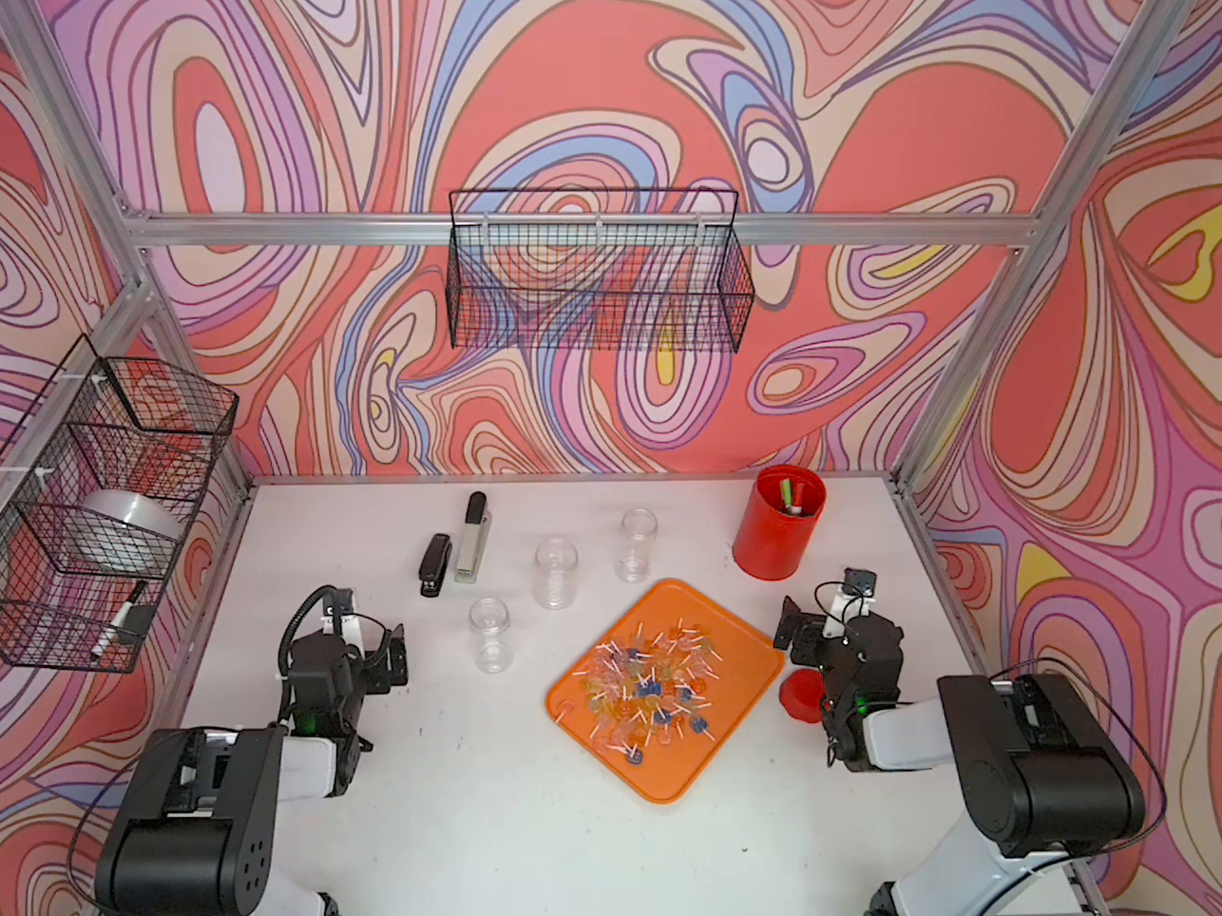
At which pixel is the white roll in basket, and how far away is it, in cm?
(108, 528), 71.1 cm
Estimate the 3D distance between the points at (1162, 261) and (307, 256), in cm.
101.9
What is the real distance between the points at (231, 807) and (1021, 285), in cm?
113.4
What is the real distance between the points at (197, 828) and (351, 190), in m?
0.776
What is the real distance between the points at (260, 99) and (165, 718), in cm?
81.1
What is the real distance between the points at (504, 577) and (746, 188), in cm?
63.2
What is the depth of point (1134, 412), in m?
0.782
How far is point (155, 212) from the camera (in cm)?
89.7
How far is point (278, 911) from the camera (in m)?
0.575
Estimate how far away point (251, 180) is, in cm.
88.0
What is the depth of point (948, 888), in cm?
58.7
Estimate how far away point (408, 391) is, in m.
1.128
